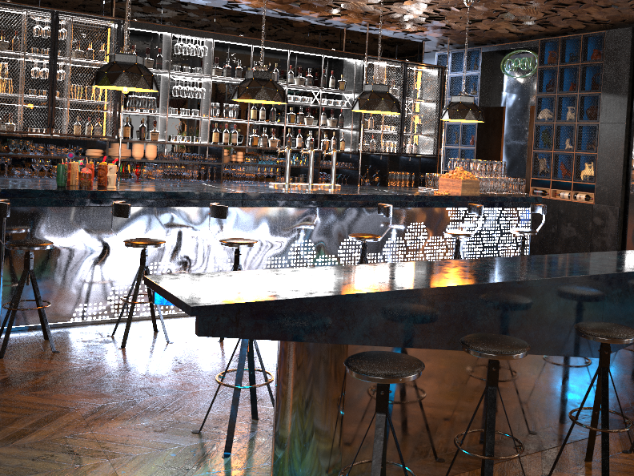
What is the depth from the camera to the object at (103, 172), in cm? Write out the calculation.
Edges: (103, 161), (102, 187)
Actual size parallel to the image plane ≈ 24.0 cm
Apparent size = √((103 - 102)² + (187 - 161)²) = 26 px
Focal length ≈ 710 px
Distance = focal length × actual size / apparent size = 710 × 24.0 / 26 = 655.4 cm
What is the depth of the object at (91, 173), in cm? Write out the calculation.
Edges: (91, 158), (87, 184)
Actual size parallel to the image plane ≈ 23.6 cm
Apparent size = √((91 - 87)² + (184 - 158)²) = 26 px
Distance = focal length × actual size / apparent size = 710 × 23.6 / 26 = 644.5 cm
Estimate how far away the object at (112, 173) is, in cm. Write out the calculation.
Edges: (113, 160), (113, 189)
Actual size parallel to the image plane ≈ 25.6 cm
Apparent size = 189 - 160 = 29 px
Distance = focal length × actual size / apparent size = 710 × 25.6 / 29 = 626.8 cm
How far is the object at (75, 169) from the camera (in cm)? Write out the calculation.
Edges: (76, 154), (72, 188)
Actual size parallel to the image plane ≈ 30.2 cm
Apparent size = √((76 - 72)² + (188 - 154)²) = 34 px
Distance = focal length × actual size / apparent size = 710 × 30.2 / 34 = 630.6 cm
